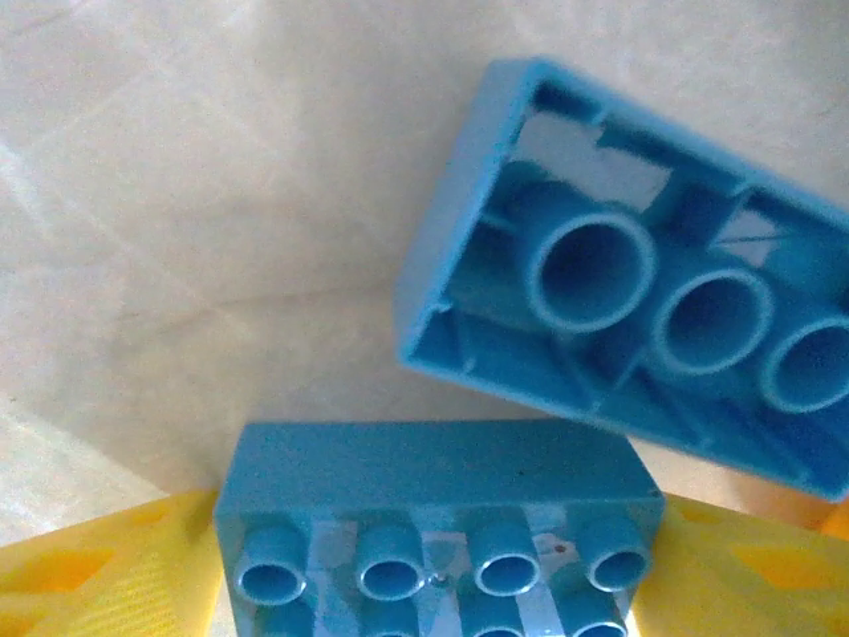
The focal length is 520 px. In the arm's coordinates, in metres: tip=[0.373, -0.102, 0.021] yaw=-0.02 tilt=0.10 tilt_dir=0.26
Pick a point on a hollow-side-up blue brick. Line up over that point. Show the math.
Hollow-side-up blue brick: pixel (624, 285)
Where the gripper would land: (421, 517)
Error right in the image ≈ 0.022 m
Error up in the image ≈ 0.049 m
Image right, in the arm's axes = (cos(yaw), sin(yaw)) = (cos(-0.02), sin(-0.02)) = (1.000, -0.020)
Image up, in the arm's axes = (-sin(yaw), cos(yaw)) = (0.020, 1.000)
Move = error right × image right + error up × image up = 0.022 × (1.000, -0.020) + 0.049 × (0.020, 1.000) = (0.023, 0.049) m
Goal = tip + move = (0.373, -0.102) + (0.023, 0.049) = (0.396, -0.053) m
Distance to move = √(0.023² + 0.049²) = 0.054 m
Lined up before moving (within 0.02 m)? 0.054 ≥ 0.02, so no
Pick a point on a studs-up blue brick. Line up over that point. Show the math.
Studs-up blue brick: pixel (438, 478)
Where the gripper would land: (421, 517)
Error right in the image ≈ 0.002 m
Error up in the image ≈ 0.018 m
Image right, in the arm's axes = (cos(yaw), sin(yaw)) = (cos(-0.02), sin(-0.02)) = (1.000, -0.020)
Image up, in the arm's axes = (-sin(yaw), cos(yaw)) = (0.020, 1.000)
Move = error right × image right + error up × image up = 0.002 × (1.000, -0.020) + 0.018 × (0.020, 1.000) = (0.002, 0.018) m
Goal = tip + move = (0.373, -0.102) + (0.002, 0.018) = (0.375, -0.084) m
Distance to move = √(0.002² + 0.018²) = 0.018 m
Lined up before moving (within 0.02 m)? 0.018 < 0.02, so yes
